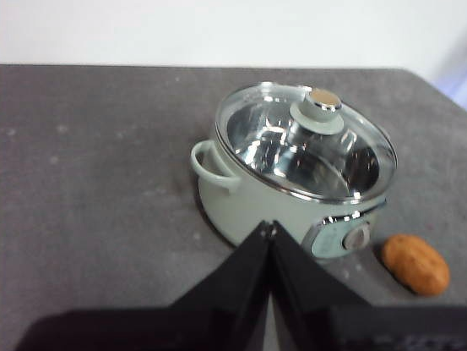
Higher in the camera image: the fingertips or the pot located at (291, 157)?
The pot located at (291, 157)
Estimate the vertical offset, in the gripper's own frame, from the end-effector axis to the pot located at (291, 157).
13.4 cm down
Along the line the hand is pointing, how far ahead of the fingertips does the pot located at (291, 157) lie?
42.8 cm
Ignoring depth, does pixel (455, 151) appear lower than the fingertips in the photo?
No
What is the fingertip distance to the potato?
42.0 cm
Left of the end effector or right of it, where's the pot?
Right
